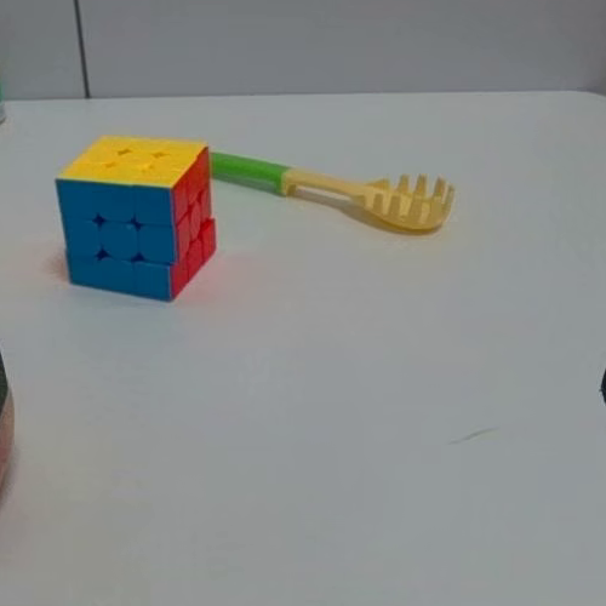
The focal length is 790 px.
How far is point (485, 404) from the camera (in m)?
0.302
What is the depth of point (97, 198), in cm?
34.8
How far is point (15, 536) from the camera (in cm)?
25.3
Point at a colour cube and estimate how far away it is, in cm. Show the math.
Position in the image: (133, 188)
Opposite edges: (135, 138), (135, 295)
Size in the image = 295 − 138 = 157 px
Physical size ≈ 7.3 cm
Depth = focal length × physical size / size in the image = 790 × 7.3 / 157 = 36.7 cm
